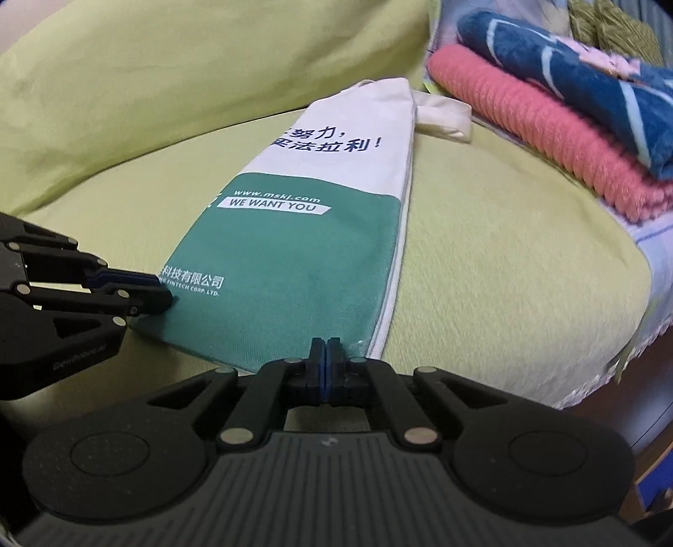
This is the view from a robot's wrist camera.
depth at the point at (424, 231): 23.4 centimeters
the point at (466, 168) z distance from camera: 31.0 centimeters
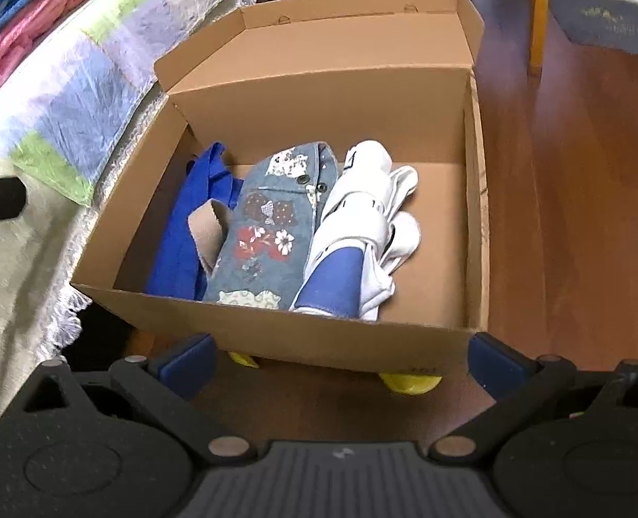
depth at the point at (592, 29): 72.6 centimeters
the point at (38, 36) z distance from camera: 38.5 centimeters
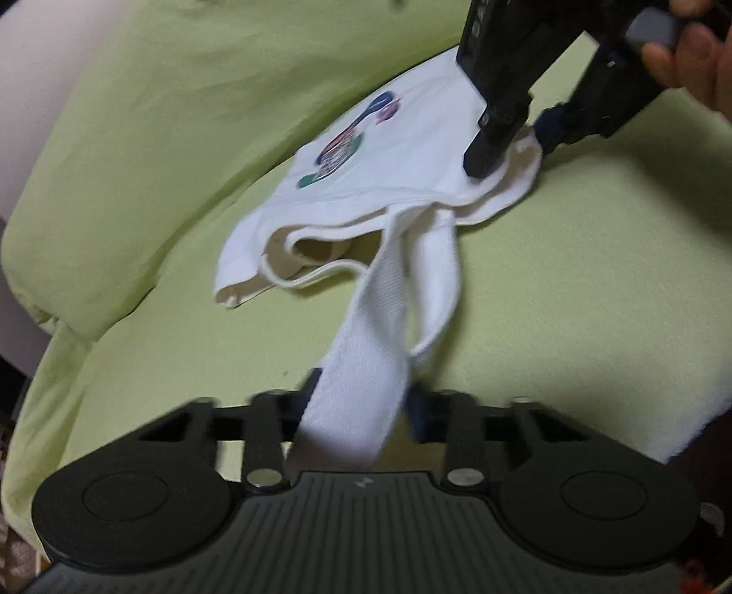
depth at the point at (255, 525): 4.8 centimeters
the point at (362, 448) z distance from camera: 10.3 centimeters
